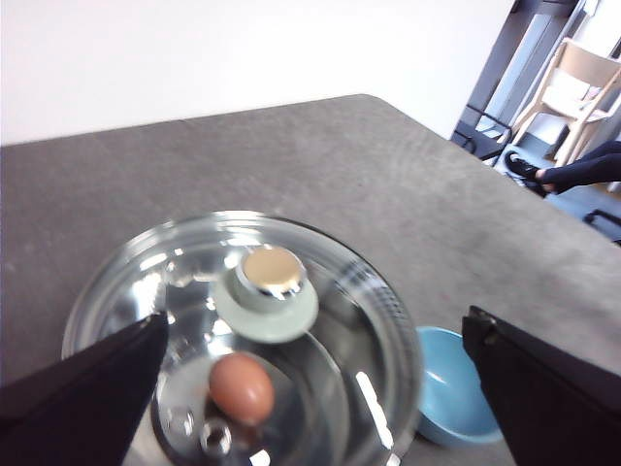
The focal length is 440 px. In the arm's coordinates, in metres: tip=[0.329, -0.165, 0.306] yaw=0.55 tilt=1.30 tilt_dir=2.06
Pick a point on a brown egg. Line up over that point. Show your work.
Brown egg: pixel (241, 389)
Going straight down, the gripper lands: below the picture
Error right in the picture ≈ -0.015 m
Error up in the picture ≈ 0.113 m
Picture right, in the arm's axes = (cos(yaw), sin(yaw)) = (cos(0.55), sin(0.55)) = (0.853, 0.523)
Picture up, in the arm's axes = (-sin(yaw), cos(yaw)) = (-0.523, 0.853)
Move = error right * picture right + error up * picture up = -0.015 * (0.853, 0.523) + 0.113 * (-0.523, 0.853) = (-0.072, 0.089) m
New position = tip + move = (0.329, -0.165) + (-0.072, 0.089) = (0.257, -0.076) m
Distance to move = sqrt((-0.072)^2 + 0.089^2) = 0.114 m
Lined up before moving (within 0.02 m)? 0.114 >= 0.02, so no
